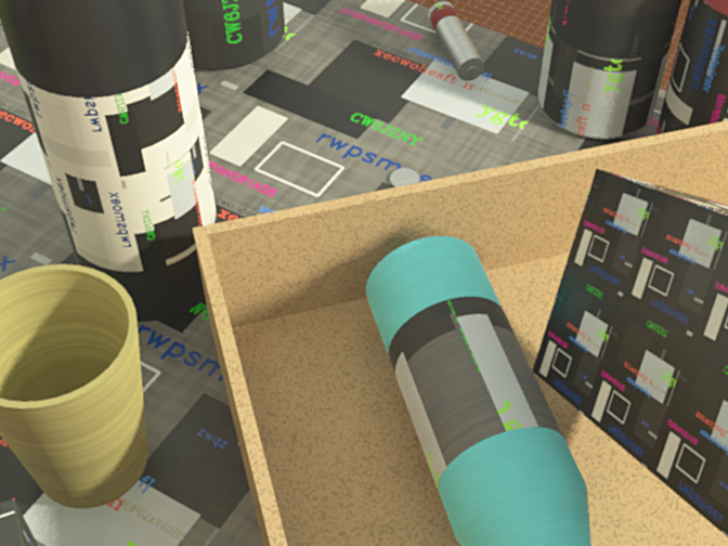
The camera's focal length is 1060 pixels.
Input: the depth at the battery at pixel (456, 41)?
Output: 0.694 m, roughly.
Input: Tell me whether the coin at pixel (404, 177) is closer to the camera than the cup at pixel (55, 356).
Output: no
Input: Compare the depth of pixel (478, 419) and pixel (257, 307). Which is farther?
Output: Pixel (257, 307), by depth.
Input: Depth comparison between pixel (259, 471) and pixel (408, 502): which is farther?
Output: It's pixel (408, 502).
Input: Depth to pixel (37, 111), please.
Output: Approximately 0.470 m.
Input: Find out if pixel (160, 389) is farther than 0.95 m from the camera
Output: no
